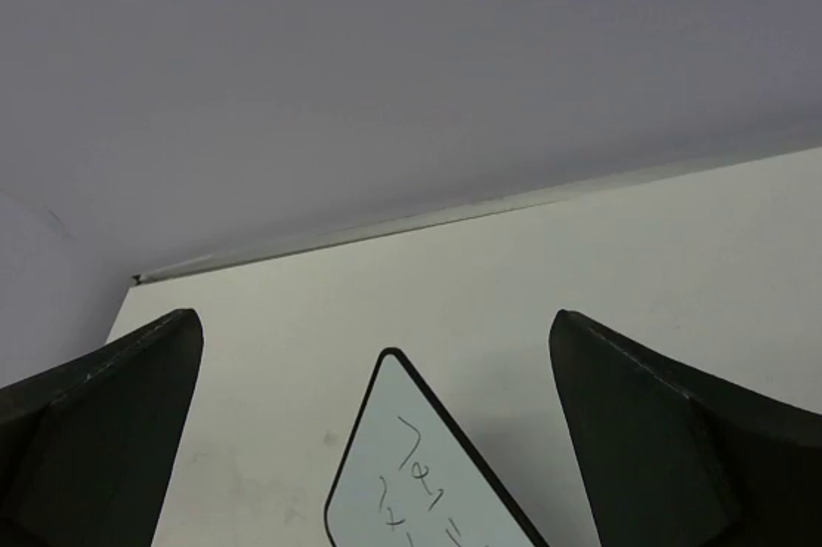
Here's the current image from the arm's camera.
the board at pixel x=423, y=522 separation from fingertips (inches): 12.1
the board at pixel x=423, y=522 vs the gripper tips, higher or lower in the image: lower
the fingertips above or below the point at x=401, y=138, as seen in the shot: below
